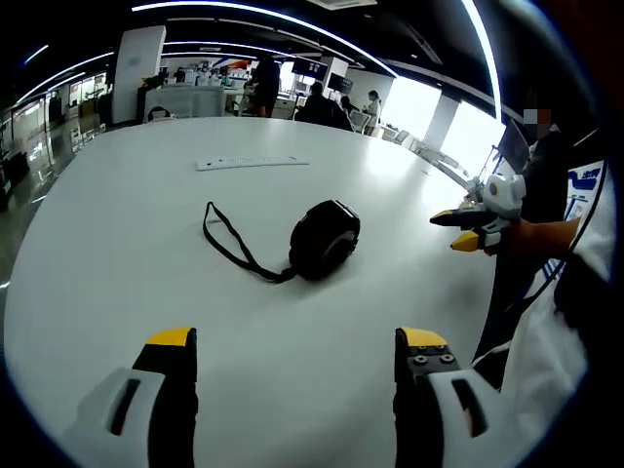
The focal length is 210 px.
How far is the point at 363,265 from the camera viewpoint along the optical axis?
295 mm

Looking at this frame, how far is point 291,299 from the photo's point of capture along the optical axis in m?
0.223

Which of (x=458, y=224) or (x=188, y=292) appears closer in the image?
(x=188, y=292)

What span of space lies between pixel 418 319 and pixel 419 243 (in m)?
0.202

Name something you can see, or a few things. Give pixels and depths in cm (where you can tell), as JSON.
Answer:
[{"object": "white tabletop", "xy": [106, 205]}, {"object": "black round-cased tape measure", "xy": [325, 237], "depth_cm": 22.1}]

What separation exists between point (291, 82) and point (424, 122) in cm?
370.4

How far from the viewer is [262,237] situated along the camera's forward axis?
0.283 m

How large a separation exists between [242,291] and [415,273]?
10.94 inches

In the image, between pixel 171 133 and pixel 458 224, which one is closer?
pixel 458 224

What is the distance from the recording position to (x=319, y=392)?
15.0 centimetres

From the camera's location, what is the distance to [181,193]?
0.307 meters

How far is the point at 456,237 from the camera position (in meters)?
0.493

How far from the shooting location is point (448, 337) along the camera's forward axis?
223 millimetres

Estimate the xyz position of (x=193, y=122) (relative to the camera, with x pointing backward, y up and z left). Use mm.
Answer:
(-666, 478, 460)

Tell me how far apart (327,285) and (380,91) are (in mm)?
6666

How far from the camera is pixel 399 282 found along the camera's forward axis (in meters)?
0.288

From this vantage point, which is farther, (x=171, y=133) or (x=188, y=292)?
(x=171, y=133)

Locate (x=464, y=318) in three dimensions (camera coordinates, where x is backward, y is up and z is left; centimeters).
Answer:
(-25.8, -14.0, -27.9)
